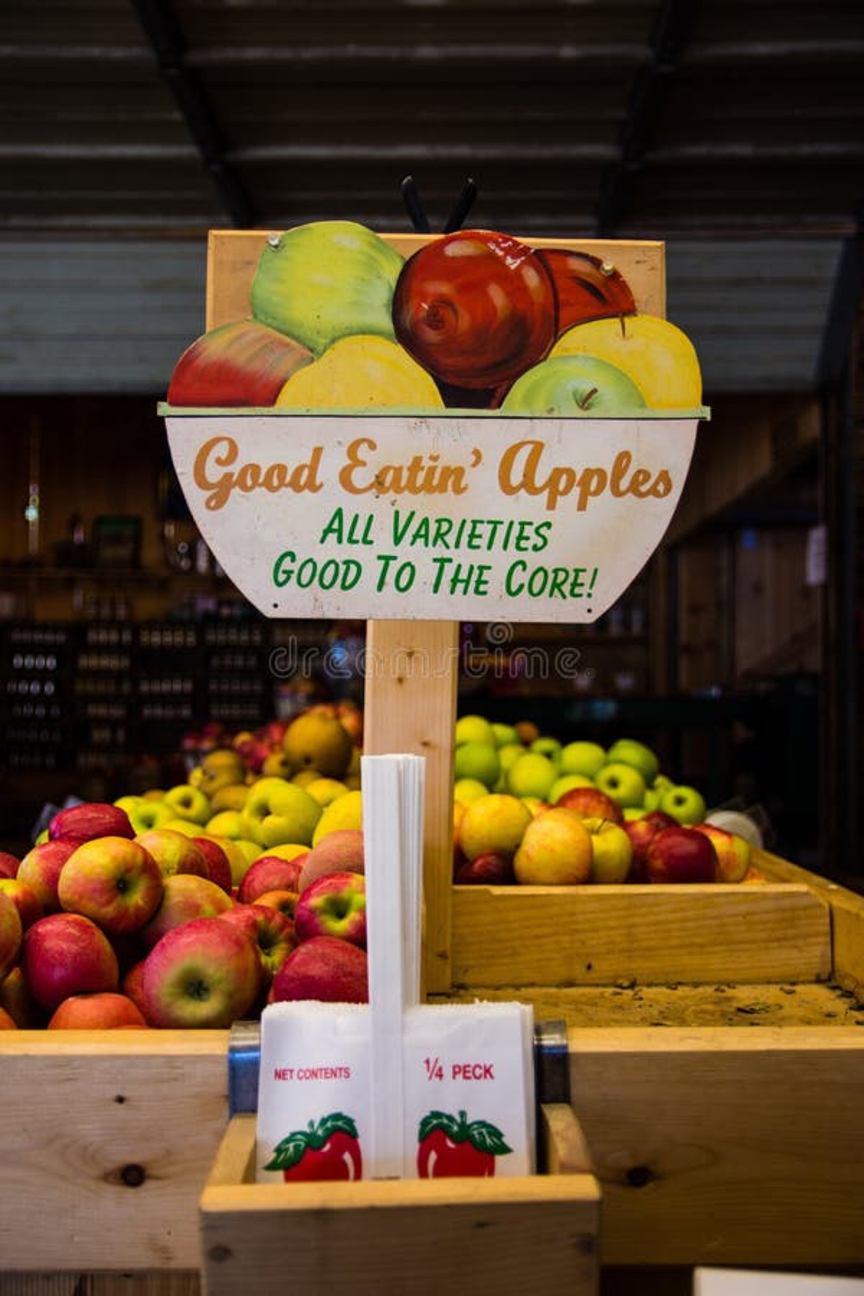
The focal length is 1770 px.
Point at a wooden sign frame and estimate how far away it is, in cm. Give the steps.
Position in the image: (414, 645)
Endpoints: (402, 236), (431, 991)
Span in the image = √((431 − 402)² + (991 − 236)²) = 756 px
Real span ≈ 49.8 cm
Distance from the camera = focal length × real span ÷ span in the image = 1770 × 49.8 ÷ 756 = 116.6 cm
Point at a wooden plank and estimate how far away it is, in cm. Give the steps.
Position in the image: (249, 242)
Endpoints: (210, 268), (664, 264)
Span in the image = √((664 − 210)² + (268 − 264)²) = 454 px
Real span ≈ 29.5 cm
Distance from the camera = focal length × real span ÷ span in the image = 1770 × 29.5 ÷ 454 = 115.0 cm
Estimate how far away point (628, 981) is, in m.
1.269
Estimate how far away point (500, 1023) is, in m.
0.895
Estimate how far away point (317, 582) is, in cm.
111.1
